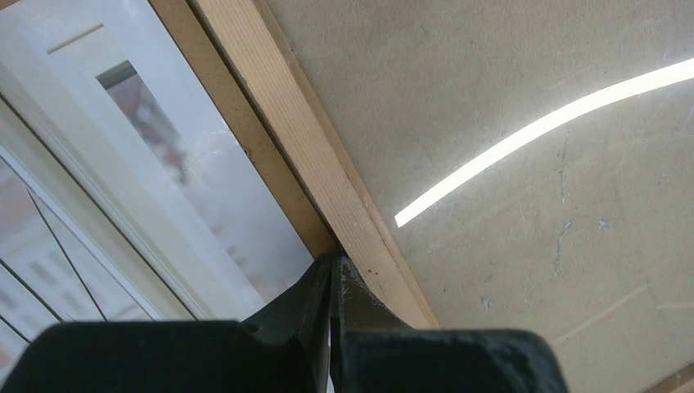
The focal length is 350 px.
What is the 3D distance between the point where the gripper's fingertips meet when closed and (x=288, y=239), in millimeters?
21

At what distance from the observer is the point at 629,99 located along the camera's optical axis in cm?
15.9

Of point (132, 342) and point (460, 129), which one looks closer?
point (132, 342)

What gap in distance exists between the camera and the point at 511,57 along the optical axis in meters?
0.143

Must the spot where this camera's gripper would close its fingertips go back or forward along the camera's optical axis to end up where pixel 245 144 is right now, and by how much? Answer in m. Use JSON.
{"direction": "back", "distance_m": 0.022}

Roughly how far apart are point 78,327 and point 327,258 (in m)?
0.104

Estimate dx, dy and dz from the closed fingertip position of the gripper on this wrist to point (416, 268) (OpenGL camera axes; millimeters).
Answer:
(37, -6, -13)

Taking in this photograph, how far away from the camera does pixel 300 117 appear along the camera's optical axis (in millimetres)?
113

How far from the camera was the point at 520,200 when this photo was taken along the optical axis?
0.162 metres

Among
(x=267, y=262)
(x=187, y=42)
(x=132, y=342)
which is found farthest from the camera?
(x=267, y=262)

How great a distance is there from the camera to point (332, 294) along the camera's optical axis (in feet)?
0.320

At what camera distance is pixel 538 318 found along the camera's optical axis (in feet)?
0.603

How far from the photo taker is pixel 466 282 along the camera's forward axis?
16.9 centimetres

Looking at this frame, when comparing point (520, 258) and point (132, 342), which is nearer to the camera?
point (132, 342)

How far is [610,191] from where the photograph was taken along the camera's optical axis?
0.171 m

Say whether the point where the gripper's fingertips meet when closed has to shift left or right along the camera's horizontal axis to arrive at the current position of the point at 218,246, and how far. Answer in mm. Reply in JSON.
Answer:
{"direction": "left", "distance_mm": 46}

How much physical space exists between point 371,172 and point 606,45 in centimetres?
11.5

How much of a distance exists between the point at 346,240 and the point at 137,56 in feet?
0.305

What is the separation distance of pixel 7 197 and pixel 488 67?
0.607 feet

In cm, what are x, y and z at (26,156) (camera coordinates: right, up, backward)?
(-11.2, 1.5, -12.0)

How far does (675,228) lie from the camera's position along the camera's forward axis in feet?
0.607

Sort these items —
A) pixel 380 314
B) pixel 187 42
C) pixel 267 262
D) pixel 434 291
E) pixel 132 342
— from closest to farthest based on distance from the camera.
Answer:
pixel 132 342 → pixel 380 314 → pixel 187 42 → pixel 267 262 → pixel 434 291

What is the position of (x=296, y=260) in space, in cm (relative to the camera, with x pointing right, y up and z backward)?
(-2.3, -2.5, -14.7)

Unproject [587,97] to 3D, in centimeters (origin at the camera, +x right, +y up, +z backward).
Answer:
(10.4, 4.6, -15.4)

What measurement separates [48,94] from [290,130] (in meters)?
0.082

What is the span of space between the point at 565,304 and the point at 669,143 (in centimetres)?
9.4

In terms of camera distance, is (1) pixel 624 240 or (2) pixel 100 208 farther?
(1) pixel 624 240
